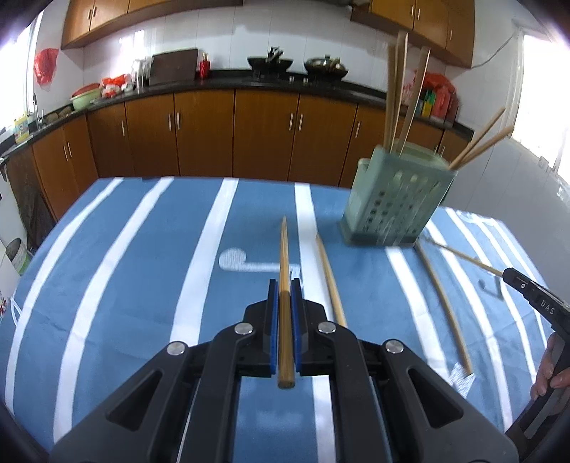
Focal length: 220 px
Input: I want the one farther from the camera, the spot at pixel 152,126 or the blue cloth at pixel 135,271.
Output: spot at pixel 152,126
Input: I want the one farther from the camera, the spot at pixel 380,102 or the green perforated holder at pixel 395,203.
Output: spot at pixel 380,102
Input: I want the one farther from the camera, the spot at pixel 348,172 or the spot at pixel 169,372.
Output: spot at pixel 348,172
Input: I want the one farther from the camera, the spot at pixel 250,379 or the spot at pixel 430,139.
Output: spot at pixel 430,139
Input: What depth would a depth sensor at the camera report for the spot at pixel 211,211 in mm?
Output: 317
